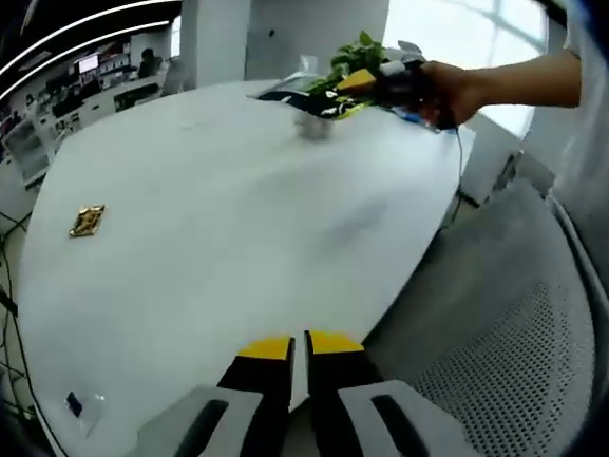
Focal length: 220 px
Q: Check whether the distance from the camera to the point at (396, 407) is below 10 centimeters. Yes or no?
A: Yes
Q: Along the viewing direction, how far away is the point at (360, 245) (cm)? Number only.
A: 25.7
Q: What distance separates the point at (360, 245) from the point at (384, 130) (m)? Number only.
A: 0.523
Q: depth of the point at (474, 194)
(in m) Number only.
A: 1.858
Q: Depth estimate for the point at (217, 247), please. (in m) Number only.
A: 0.226
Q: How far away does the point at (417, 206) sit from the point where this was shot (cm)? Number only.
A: 33.7
